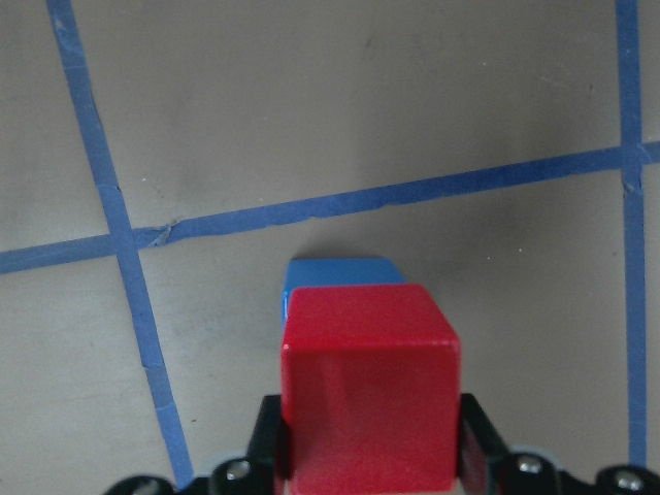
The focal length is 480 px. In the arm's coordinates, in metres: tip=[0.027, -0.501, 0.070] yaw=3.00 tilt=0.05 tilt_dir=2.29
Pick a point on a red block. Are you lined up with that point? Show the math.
Red block: pixel (372, 351)
Spot straight below the gripper: (367, 420)
Gap right in the picture ≈ 0.000 m
Gap up in the picture ≈ 0.031 m
Picture right, in the arm's axes = (cos(yaw), sin(yaw)) = (cos(3.00), sin(3.00)) = (-0.990, 0.141)
Picture up, in the arm's axes = (-sin(yaw), cos(yaw)) = (-0.141, -0.990)
Move = gap right × picture right + gap up × picture up = 0.000 × (-0.990, 0.141) + 0.031 × (-0.141, -0.990) = (-0.004, -0.031) m
Target = tip + move = (0.027, -0.501) + (-0.004, -0.031) = (0.023, -0.532) m
Distance to move = √((-0.004)² + (-0.031)²) = 0.031 m
Lined up (within 0.02 m)? 0.031 ≥ 0.02, so no
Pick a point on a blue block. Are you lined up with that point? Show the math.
Blue block: pixel (305, 273)
Spot straight below the gripper: (367, 420)
Gap right in the picture ≈ -0.020 m
Gap up in the picture ≈ 0.041 m
Picture right, in the arm's axes = (cos(yaw), sin(yaw)) = (cos(3.00), sin(3.00)) = (-0.990, 0.141)
Picture up, in the arm's axes = (-sin(yaw), cos(yaw)) = (-0.141, -0.990)
Move = gap right × picture right + gap up × picture up = -0.020 × (-0.990, 0.141) + 0.041 × (-0.141, -0.990) = (0.014, -0.043) m
Target = tip + move = (0.027, -0.501) + (0.014, -0.043) = (0.041, -0.544) m
Distance to move = √(0.014² + (-0.043)²) = 0.045 m
Lined up (within 0.02 m)? 0.045 ≥ 0.02, so no
